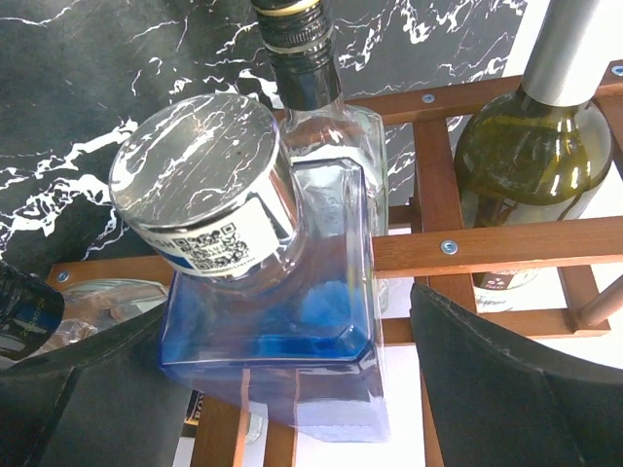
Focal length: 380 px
Estimate from the photo: is the silver cap near (200, 182) more than 6.4 cm from the gripper's fingertips in a straight line?
1: No
2: Yes
2
Determine whether the gripper fingers lie to the left or right of the green wine bottle near (532, 160) in image coordinates.
1: left
2: right
1
The blue square bottle near (271, 330) stays put; to reach it, must the green wine bottle near (532, 160) move farther from the camera or closer to it?
1: farther
2: closer
2
Determine whether the gripper lies to the right or left of the wine rack near (550, 243) in image coordinates.
1: left
2: right
1
In the wrist camera image, does the blue square bottle near (271, 330) need to be moved right or left to be at the green wine bottle near (532, 160)?
1: left
2: right
2
quick depth q: does the wine rack near (550, 243) need to go farther from the cam or closer to the cam to get to the silver cap near (200, 182)?
1: closer
2: farther
1
Up or down in the image: which way must the blue square bottle near (271, 330) move to reach the silver cap near (200, 182)?
1: up
2: down
1
